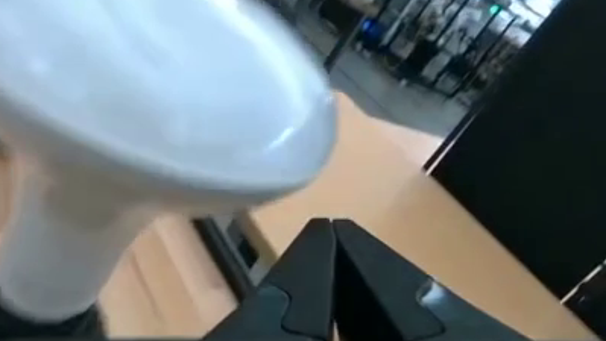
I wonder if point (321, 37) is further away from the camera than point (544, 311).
Yes
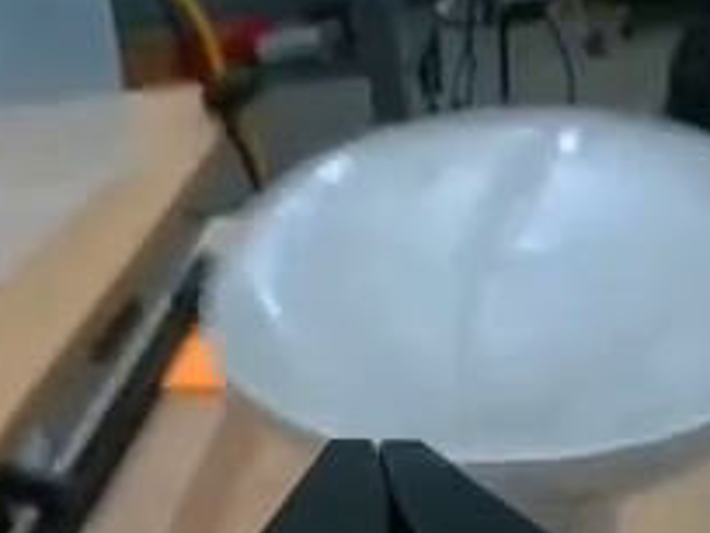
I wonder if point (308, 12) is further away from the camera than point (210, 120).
Yes
